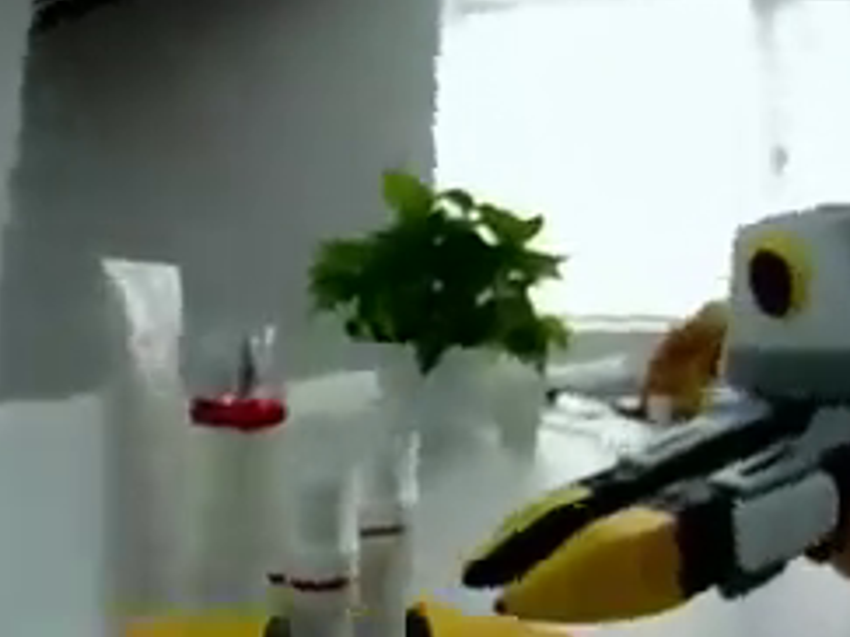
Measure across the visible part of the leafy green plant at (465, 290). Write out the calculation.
Physical size ≈ 36.2 cm
Edge pixels: (331, 241), (564, 326)
Size in the image = sqrt((564 - 331)^2 + (326 - 241)^2) = 248 px
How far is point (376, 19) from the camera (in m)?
2.890
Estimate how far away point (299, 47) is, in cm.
307.2
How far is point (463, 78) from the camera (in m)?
2.694
